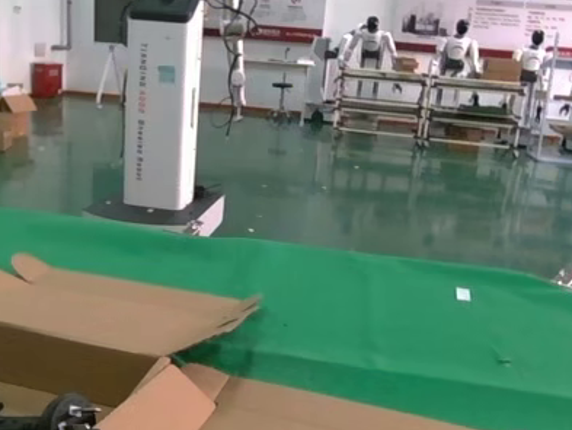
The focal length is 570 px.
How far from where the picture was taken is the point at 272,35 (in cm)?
669.3

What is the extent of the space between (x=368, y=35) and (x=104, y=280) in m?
5.983

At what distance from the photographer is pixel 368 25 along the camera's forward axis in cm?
629.7

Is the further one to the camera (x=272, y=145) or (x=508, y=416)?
(x=272, y=145)

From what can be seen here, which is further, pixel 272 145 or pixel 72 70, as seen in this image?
pixel 72 70

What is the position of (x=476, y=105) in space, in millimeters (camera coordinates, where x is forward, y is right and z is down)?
(6171, 2031, -1170)

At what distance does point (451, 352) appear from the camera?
56.9 cm

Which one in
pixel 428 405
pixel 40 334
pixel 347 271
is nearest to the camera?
pixel 40 334

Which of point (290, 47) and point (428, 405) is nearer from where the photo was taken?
point (428, 405)

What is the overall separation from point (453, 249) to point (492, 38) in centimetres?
410.0

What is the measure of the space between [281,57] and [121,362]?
6.635 metres

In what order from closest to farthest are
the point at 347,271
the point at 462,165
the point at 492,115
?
the point at 347,271 < the point at 462,165 < the point at 492,115

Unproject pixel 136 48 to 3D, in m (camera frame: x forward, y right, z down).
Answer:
(2.417, -0.647, -0.716)

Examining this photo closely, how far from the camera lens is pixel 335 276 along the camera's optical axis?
0.723 m

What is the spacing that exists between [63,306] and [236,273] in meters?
0.220

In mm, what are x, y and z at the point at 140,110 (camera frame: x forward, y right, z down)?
(2501, -648, -466)

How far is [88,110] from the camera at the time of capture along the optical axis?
6.637 meters

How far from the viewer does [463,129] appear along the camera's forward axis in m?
6.252

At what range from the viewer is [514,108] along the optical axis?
20.311ft

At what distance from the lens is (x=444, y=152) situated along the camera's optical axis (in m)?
5.780

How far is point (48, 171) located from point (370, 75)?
3531mm

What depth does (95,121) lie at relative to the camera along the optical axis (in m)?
6.065

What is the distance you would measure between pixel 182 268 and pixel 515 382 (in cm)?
39.7
